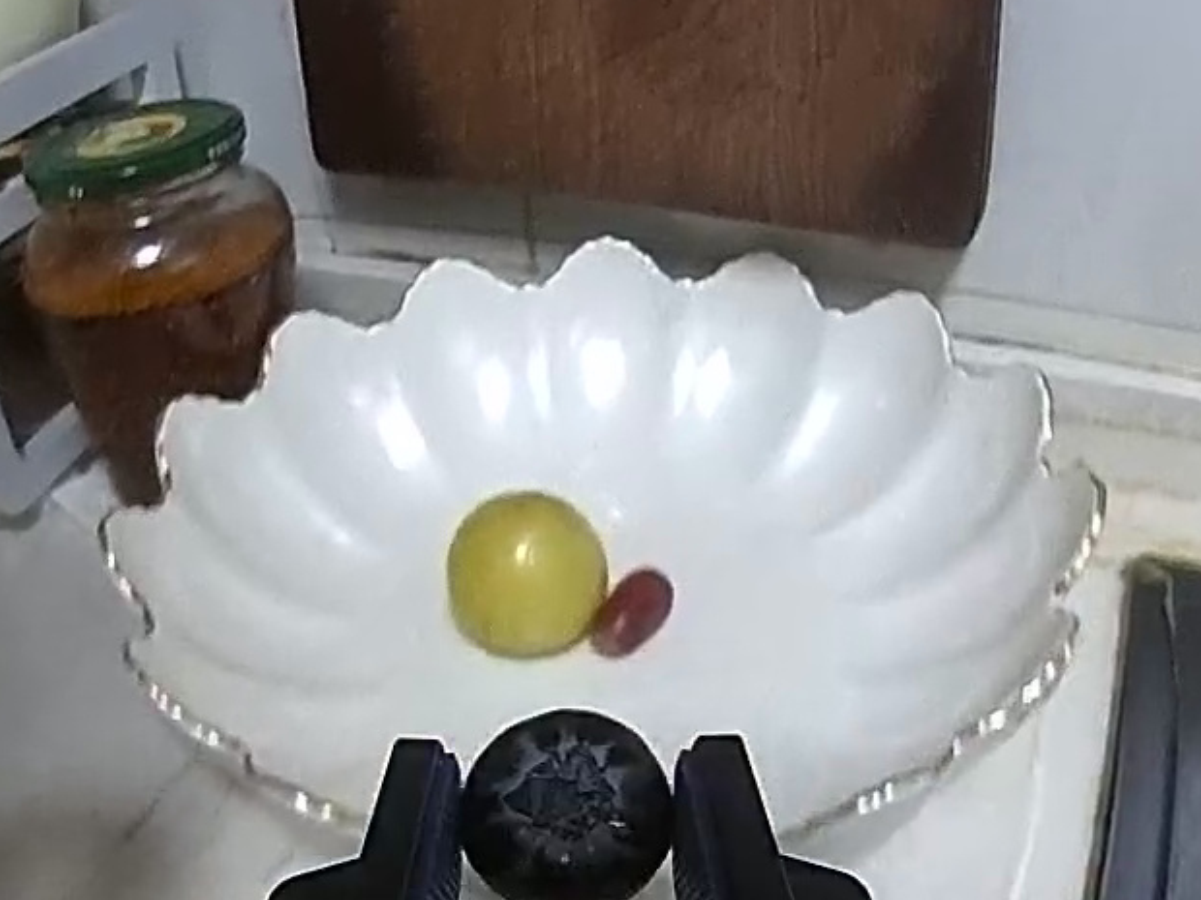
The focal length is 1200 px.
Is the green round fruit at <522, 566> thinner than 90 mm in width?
Yes.
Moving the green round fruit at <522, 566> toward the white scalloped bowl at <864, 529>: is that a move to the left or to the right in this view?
Right.
